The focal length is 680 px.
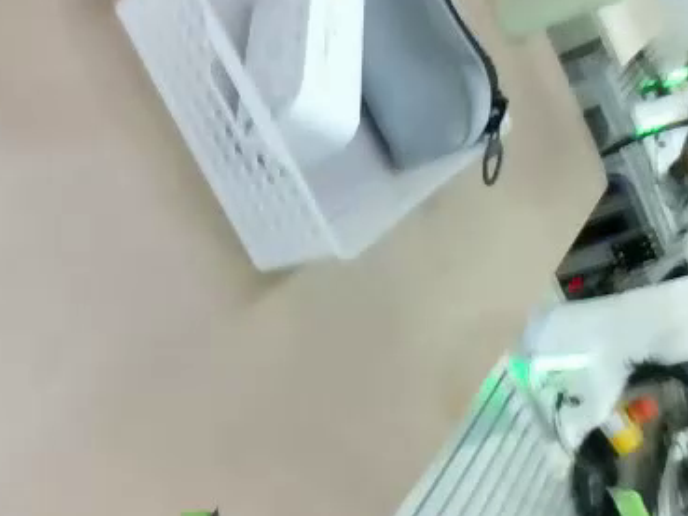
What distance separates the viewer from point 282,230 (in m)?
0.390

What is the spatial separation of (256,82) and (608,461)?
2.899 ft

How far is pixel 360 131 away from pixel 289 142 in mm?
139

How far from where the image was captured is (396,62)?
1.688 ft

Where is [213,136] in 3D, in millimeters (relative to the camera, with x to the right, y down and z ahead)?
(-76, -71, 387)

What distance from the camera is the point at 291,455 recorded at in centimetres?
39.8

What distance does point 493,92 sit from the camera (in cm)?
50.4

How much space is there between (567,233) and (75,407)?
0.654 m

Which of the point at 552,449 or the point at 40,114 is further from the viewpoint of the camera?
the point at 552,449

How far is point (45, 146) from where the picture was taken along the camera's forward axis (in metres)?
0.331

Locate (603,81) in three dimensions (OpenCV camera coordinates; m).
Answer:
(0.787, -0.553, 1.926)

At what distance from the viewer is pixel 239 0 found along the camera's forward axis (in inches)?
18.51

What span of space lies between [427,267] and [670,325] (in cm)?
44.9

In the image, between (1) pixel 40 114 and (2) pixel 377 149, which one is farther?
(2) pixel 377 149

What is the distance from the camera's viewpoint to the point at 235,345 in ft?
1.284

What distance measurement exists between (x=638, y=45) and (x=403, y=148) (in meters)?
1.938

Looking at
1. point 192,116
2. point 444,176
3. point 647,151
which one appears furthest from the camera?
point 647,151

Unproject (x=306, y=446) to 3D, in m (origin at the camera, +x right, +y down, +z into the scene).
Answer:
(-0.024, 0.117, 0.411)

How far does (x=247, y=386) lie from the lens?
1.278ft

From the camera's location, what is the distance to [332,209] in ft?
1.598

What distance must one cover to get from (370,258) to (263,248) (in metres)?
0.119

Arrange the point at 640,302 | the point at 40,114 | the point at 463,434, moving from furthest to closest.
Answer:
1. the point at 640,302
2. the point at 463,434
3. the point at 40,114

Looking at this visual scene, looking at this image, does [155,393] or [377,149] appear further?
[377,149]
